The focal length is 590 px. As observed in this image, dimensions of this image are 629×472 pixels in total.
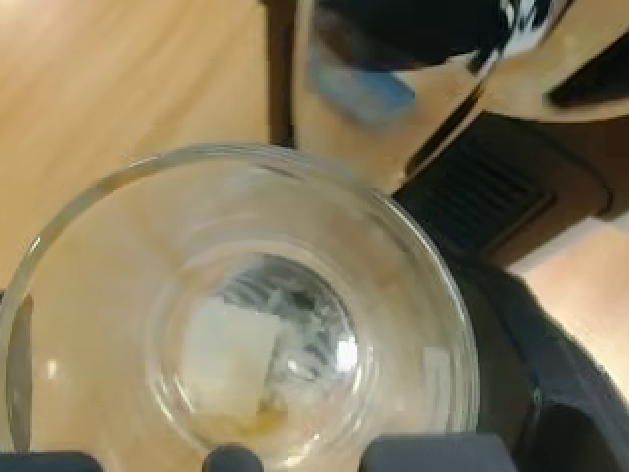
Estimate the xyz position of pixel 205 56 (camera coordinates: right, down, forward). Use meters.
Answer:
(-0.048, -0.077, 0.264)

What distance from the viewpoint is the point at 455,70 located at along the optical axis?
0.076m

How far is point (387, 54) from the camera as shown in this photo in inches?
3.11

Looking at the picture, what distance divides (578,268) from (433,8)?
196 millimetres

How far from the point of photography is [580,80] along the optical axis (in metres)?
0.088

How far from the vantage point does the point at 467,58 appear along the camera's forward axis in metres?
0.074

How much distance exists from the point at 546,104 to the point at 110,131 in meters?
0.200

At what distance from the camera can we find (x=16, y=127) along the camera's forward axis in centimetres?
25.0

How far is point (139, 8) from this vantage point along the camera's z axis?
26.9 cm

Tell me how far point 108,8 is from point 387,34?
229mm

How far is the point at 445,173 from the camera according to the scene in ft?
0.458

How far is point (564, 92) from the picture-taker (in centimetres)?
9.1

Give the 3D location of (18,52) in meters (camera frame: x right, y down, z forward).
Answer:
(-0.131, -0.081, 0.260)

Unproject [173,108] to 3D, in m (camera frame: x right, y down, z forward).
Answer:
(-0.060, -0.054, 0.256)

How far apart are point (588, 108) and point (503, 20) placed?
0.096ft

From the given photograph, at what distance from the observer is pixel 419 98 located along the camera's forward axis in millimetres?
82
